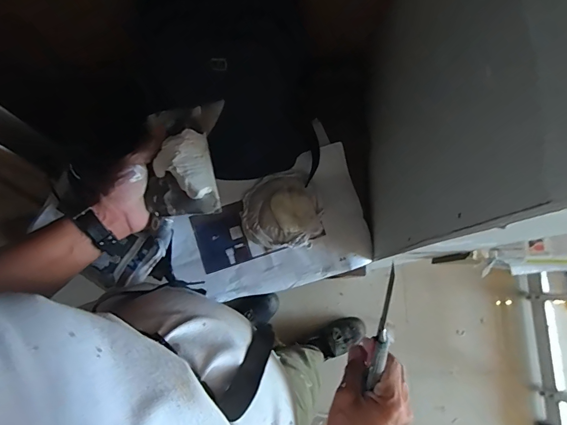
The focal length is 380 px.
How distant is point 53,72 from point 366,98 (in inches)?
31.79

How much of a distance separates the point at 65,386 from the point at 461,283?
1418mm

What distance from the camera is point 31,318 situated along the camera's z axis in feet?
0.79

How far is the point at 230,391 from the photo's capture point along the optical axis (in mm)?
317

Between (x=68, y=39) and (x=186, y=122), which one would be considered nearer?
(x=186, y=122)

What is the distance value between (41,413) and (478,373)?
58.66 inches

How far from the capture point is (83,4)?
0.83 metres

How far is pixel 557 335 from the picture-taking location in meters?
1.26

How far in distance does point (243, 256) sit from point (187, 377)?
0.65 m

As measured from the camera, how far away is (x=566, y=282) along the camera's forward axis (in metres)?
1.33

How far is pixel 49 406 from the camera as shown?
7.98 inches

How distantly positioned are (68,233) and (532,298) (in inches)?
56.47

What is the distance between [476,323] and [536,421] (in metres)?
0.35

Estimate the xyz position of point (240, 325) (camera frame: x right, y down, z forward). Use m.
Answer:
(-0.047, 0.122, 0.411)

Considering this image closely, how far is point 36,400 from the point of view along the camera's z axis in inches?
7.88

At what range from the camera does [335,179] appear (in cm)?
94.6

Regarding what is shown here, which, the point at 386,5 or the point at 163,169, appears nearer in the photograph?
the point at 163,169

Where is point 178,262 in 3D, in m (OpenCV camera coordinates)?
(-0.255, 0.121, 0.919)

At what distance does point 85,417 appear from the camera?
0.697 ft

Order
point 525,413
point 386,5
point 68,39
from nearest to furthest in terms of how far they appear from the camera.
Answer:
point 386,5, point 68,39, point 525,413

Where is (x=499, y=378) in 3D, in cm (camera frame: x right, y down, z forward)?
(75.8, 58.4, 133.5)

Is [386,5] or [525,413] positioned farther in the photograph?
[525,413]

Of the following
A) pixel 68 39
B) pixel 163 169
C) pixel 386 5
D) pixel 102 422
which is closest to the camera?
pixel 102 422
